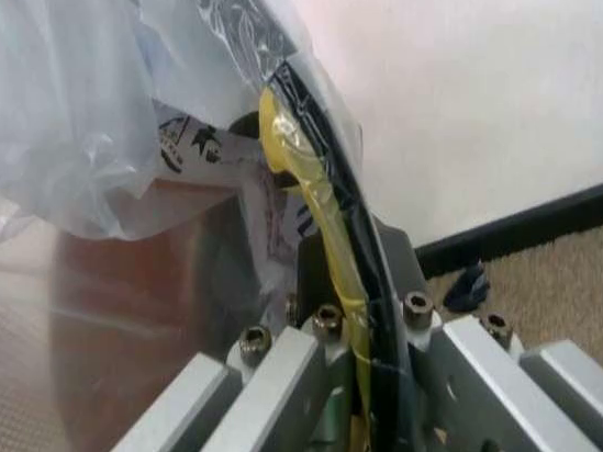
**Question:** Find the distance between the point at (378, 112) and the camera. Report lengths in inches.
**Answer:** 15.5

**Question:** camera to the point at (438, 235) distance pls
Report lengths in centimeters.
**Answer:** 47.6

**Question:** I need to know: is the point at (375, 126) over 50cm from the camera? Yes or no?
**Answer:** No

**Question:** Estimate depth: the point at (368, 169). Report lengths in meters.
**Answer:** 0.437

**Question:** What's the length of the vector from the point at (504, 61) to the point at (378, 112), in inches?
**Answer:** 5.1

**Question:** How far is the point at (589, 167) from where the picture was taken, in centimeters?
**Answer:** 38.6

